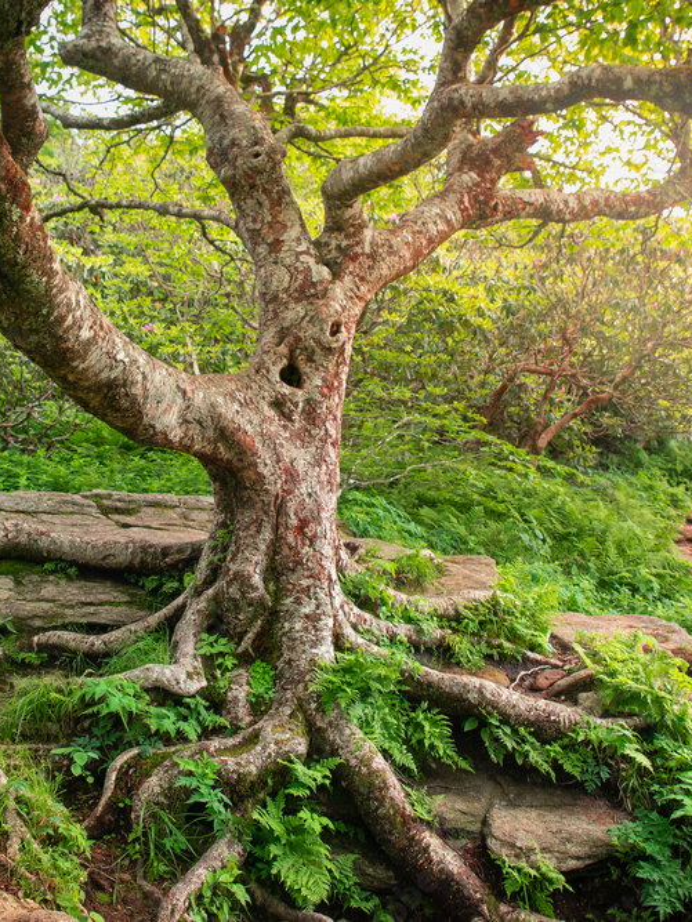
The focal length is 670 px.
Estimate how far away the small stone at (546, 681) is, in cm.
485.5
